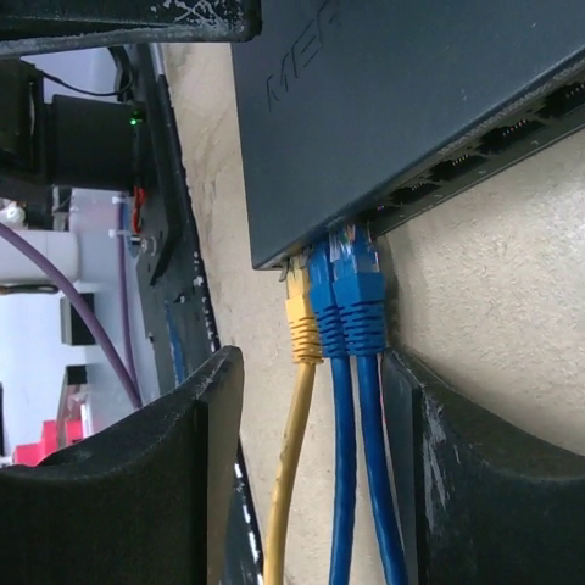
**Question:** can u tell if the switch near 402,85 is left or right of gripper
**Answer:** right

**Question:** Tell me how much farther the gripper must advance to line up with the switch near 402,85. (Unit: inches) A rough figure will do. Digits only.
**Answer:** 1

